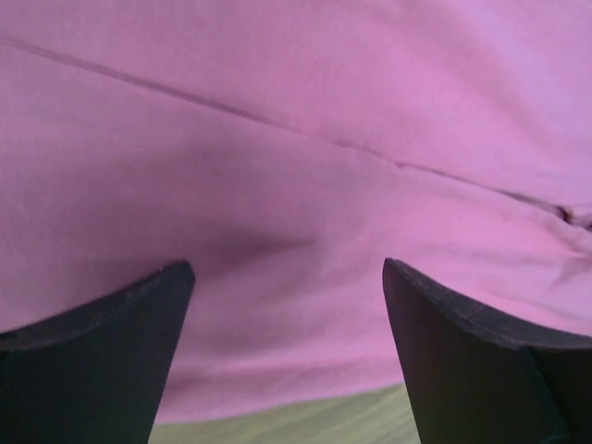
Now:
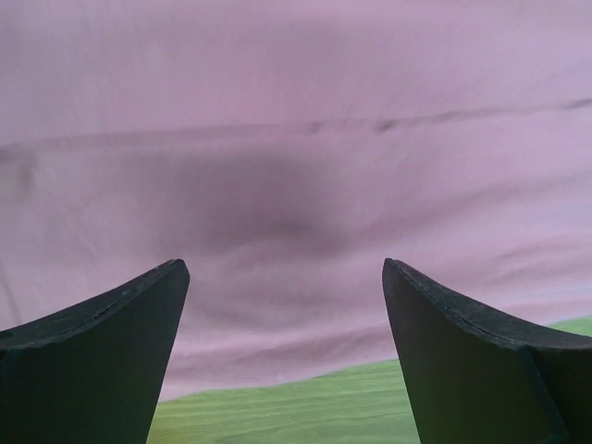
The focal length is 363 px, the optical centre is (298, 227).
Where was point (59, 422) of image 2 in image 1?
on the gripper
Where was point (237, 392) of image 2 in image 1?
out of view
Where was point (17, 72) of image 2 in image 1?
out of view
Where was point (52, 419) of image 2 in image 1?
on the gripper
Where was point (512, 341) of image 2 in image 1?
on the gripper
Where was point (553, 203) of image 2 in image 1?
hidden
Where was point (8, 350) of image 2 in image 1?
on the gripper
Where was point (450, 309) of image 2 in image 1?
on the gripper
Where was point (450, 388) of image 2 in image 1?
on the gripper
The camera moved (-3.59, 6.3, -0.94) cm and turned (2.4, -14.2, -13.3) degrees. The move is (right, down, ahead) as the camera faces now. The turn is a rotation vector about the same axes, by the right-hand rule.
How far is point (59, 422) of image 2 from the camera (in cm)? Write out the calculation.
Match in image 1: it moves with the camera, so can't triangulate
Estimated depth ≈ 7.2 cm
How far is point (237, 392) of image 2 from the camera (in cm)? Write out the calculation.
Match in image 1: out of view, so can't triangulate
Estimated depth ≈ 21.5 cm
